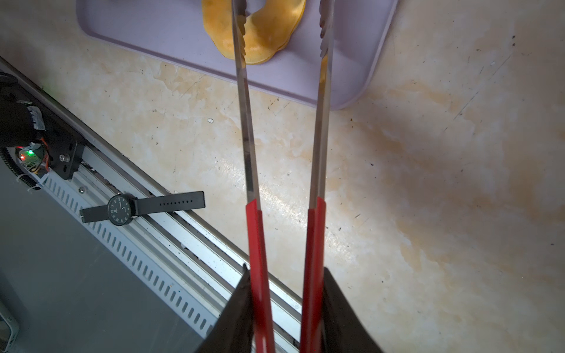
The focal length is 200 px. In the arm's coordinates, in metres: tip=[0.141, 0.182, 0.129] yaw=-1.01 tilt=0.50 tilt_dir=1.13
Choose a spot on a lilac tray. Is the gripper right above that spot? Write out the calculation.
Lilac tray: at (157, 28)
Where the gripper would land: (284, 285)
Offset right in the picture ≈ -0.190 m
Offset up in the picture ≈ 0.207 m
Picture right, in the arm's axes = (cos(yaw), sin(yaw)) = (cos(-1.01), sin(-1.01)) = (0.532, -0.847)
Picture up, in the arm's axes = (-sin(yaw), cos(yaw)) = (0.847, 0.532)
Move = offset right · picture right + offset up · picture up = -0.190 · (0.532, -0.847) + 0.207 · (0.847, 0.532) = (0.074, 0.271) m
Goal = tip + move = (0.141, 0.182) + (0.074, 0.271) = (0.215, 0.453) m
Distance to move = √(0.074² + 0.271²) = 0.281 m
Lined up (within 0.02 m)? 0.281 ≥ 0.02, so no
